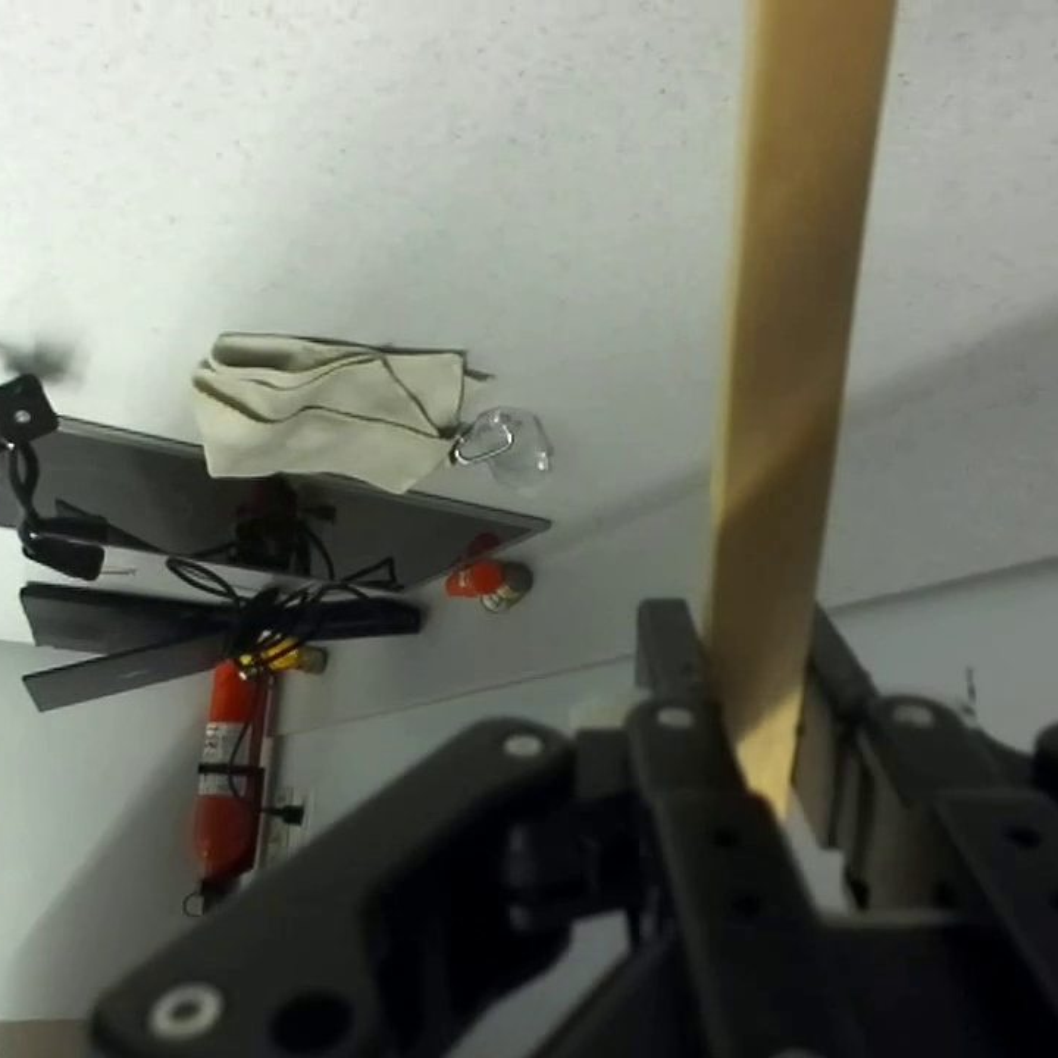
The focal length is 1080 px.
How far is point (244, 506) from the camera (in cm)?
85.2
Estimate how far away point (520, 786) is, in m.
0.113
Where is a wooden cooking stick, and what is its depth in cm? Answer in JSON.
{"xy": [792, 369], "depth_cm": 12.8}
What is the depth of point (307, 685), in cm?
155.6
